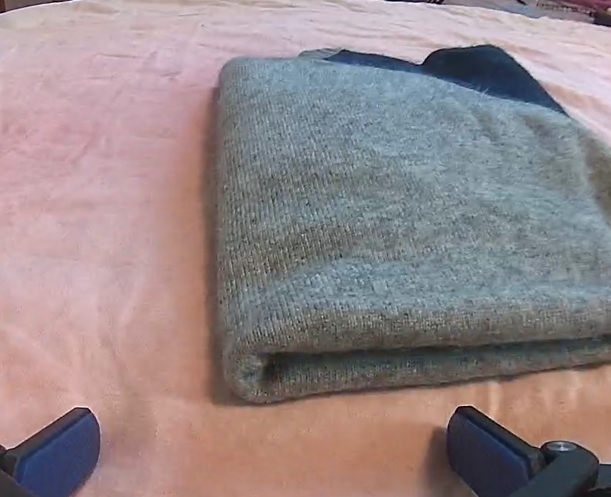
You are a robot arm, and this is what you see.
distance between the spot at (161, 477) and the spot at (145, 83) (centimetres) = 31
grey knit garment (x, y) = (434, 231)
